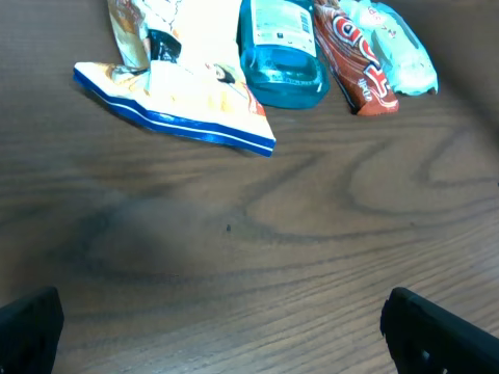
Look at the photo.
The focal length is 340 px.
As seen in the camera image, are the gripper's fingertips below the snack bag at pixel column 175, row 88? Yes.
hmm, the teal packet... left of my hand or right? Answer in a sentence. Relative to the end effector, the teal packet falls on the right.
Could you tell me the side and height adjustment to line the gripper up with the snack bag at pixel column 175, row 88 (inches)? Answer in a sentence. For a straight-on approach to the snack bag at pixel column 175, row 88, shift the end effector 1.0 inches left and 1.4 inches up.
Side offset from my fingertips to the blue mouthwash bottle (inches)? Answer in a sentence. The arm's lateral step to align the jaws with the blue mouthwash bottle is 2.0 inches right.
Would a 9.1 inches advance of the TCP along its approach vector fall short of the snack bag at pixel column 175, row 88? No
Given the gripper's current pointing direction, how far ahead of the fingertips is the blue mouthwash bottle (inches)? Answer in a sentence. The forward distance from the fingertips along the gripper's pointing direction to the blue mouthwash bottle is 8.6 inches.
